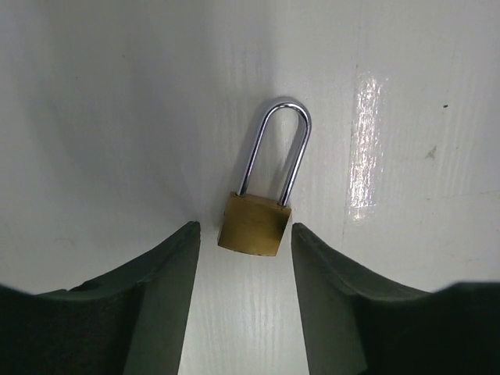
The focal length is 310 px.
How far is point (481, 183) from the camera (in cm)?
16.9
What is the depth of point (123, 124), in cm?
12.8
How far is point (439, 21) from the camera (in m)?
0.132
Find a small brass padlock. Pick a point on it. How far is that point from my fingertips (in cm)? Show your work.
Where the fingertips would meet: pixel (244, 229), depth ≈ 14.9 cm
Small brass padlock: pixel (255, 220), depth ≈ 14.2 cm
Ahead = object depth - fingertip depth = 14.2 - 14.9 = -0.7 cm
Right of the fingertips ≈ 0.6 cm
Down from the fingertips ≈ -0.5 cm
Straight-line distance = √(ahead² + right² + down²) = √((-0.7)² + 0.6² + (-0.5)²) = 1.0 cm
